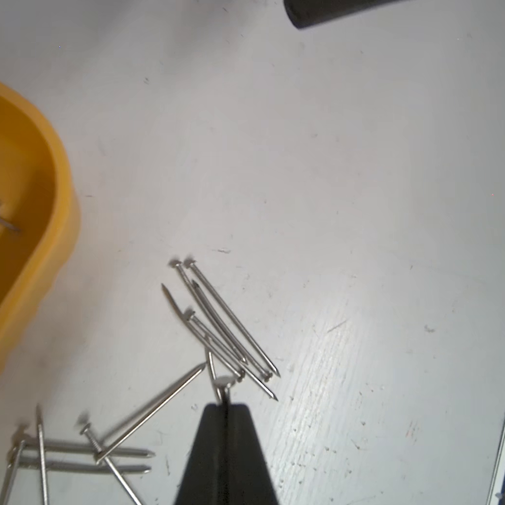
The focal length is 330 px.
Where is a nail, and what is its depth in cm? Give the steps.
Location: (190, 263)
Edge pixels: (187, 260), (279, 372)
Span in the image = sqrt((279 - 187)**2 + (372 - 260)**2) = 145 px
True span ~ 8.9 cm
Distance from the camera = focal length * true span / span in the image = 330 * 8.9 / 145 = 20.3 cm
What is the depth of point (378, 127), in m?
0.254
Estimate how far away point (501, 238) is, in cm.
25.7
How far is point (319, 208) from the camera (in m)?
0.234
